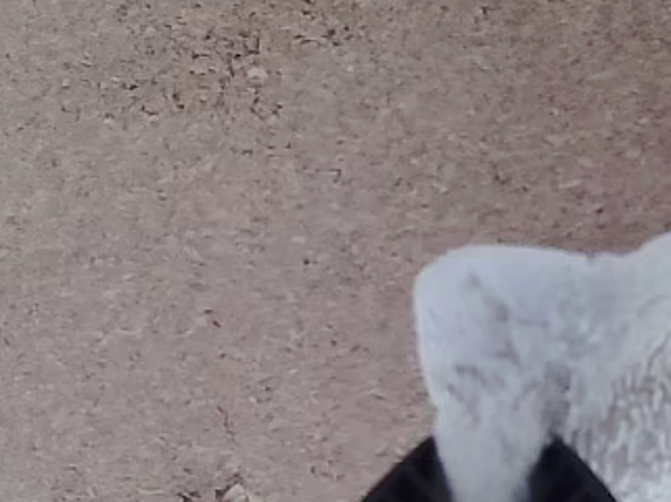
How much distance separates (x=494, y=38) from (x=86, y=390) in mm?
85

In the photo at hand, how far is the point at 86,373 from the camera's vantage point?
0.183 meters

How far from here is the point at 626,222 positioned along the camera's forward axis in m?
0.160

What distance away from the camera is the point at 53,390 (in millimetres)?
185

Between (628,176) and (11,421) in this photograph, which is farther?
(11,421)

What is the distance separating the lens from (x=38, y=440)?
0.186m

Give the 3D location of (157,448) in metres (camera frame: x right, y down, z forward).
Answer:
(-0.029, 0.031, 0.180)

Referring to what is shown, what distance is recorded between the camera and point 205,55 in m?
0.174

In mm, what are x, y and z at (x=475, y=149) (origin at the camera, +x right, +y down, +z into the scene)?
(20, -15, 165)

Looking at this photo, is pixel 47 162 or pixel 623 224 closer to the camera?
pixel 623 224

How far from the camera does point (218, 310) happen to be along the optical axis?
17.6 centimetres

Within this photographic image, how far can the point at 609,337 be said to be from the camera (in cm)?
13.9

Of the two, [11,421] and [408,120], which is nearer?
[408,120]

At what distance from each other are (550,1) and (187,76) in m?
0.056

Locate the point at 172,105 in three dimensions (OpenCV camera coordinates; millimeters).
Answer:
(-26, -23, 176)

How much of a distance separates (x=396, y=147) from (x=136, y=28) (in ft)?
0.154

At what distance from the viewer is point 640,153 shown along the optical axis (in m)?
0.159

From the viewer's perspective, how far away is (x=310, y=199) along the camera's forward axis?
17.1 centimetres

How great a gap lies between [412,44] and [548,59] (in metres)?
0.020

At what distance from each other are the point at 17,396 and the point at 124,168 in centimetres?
4.3

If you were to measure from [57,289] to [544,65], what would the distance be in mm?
85
